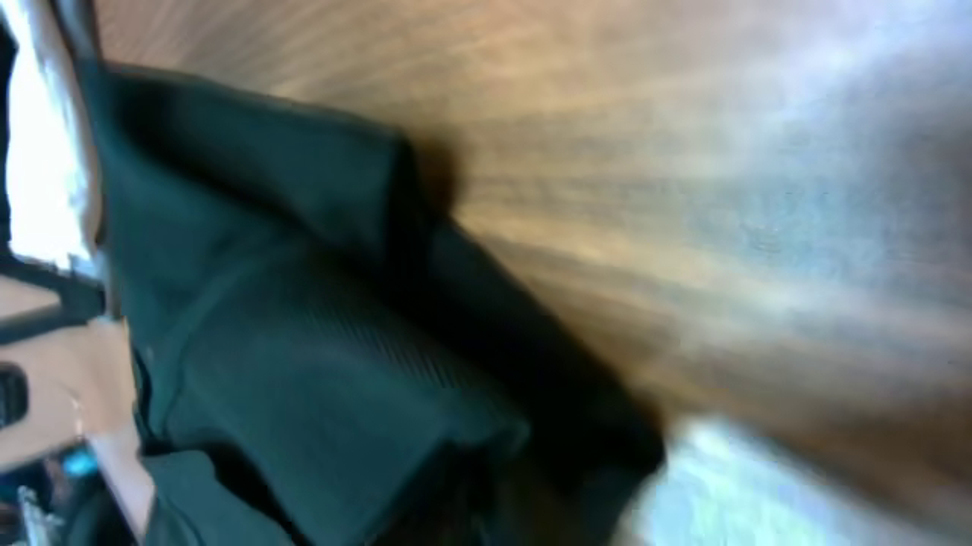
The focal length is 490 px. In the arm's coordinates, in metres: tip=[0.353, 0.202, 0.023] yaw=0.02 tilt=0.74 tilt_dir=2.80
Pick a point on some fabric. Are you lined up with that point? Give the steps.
Fabric: at (356, 369)
Spot straight below the gripper: (563, 400)
Offset right in the picture ≈ -0.031 m
Offset up in the picture ≈ 0.011 m
Picture right, in the arm's axes = (cos(yaw), sin(yaw)) = (cos(0.02), sin(0.02)) = (1.000, 0.020)
Picture up, in the arm's axes = (-sin(yaw), cos(yaw)) = (-0.020, 1.000)
Move = offset right · picture right + offset up · picture up = -0.031 · (1.000, 0.020) + 0.011 · (-0.020, 1.000) = (-0.031, 0.010) m
New position = tip + move = (0.353, 0.202) + (-0.031, 0.010) = (0.322, 0.212) m
Length of the move = √((-0.031)² + 0.010²) = 0.033 m
Lined up (within 0.02 m)? 0.033 ≥ 0.02, so no
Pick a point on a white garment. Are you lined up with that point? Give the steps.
White garment: at (52, 160)
Spot straight below the gripper: (563, 400)
Offset right in the picture ≈ -0.409 m
Offset up in the picture ≈ 0.065 m
Picture right, in the arm's axes = (cos(yaw), sin(yaw)) = (cos(0.02), sin(0.02)) = (1.000, 0.020)
Picture up, in the arm's axes = (-sin(yaw), cos(yaw)) = (-0.020, 1.000)
Move = offset right · picture right + offset up · picture up = -0.409 · (1.000, 0.020) + 0.065 · (-0.020, 1.000) = (-0.410, 0.057) m
New position = tip + move = (0.353, 0.202) + (-0.410, 0.057) = (-0.057, 0.259) m
Length of the move = √((-0.410)² + 0.057²) = 0.414 m
Lined up (within 0.02 m)? 0.414 ≥ 0.02, so no
